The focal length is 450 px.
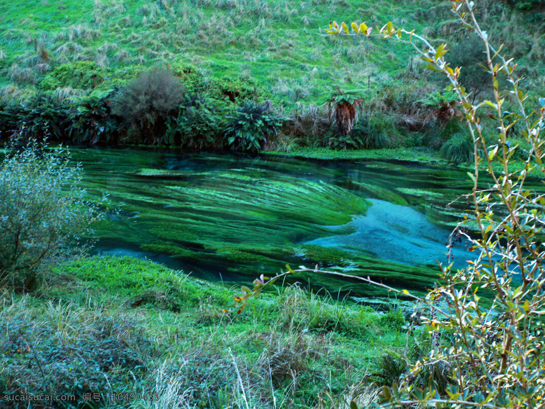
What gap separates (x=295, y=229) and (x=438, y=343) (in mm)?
4350

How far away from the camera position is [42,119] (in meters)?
17.1

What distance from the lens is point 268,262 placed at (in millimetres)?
5895

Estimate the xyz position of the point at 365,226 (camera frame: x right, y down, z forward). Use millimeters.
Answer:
(1585, 377, 7744)

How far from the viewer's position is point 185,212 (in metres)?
7.98

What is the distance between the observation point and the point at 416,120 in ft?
57.0

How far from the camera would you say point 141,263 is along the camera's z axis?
17.9 ft

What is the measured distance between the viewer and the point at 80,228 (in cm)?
463

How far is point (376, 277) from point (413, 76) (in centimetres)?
1792

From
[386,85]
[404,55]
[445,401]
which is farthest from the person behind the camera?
[404,55]

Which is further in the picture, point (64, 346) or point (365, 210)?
point (365, 210)

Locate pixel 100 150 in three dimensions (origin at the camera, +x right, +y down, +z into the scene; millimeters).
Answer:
(-5874, -1844, 15434)

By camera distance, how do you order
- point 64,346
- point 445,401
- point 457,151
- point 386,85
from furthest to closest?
point 386,85 > point 457,151 > point 64,346 > point 445,401

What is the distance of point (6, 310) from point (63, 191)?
5.04 meters

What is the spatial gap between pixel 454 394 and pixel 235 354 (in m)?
1.97

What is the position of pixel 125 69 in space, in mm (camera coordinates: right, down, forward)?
(-6654, -6110, 20419)

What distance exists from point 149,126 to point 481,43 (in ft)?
43.7

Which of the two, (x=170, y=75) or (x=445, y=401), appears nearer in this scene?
(x=445, y=401)

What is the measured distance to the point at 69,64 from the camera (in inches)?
824

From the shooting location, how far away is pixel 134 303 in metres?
4.23

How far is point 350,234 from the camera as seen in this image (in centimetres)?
725

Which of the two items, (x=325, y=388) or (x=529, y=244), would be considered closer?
(x=529, y=244)

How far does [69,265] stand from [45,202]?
1108 millimetres
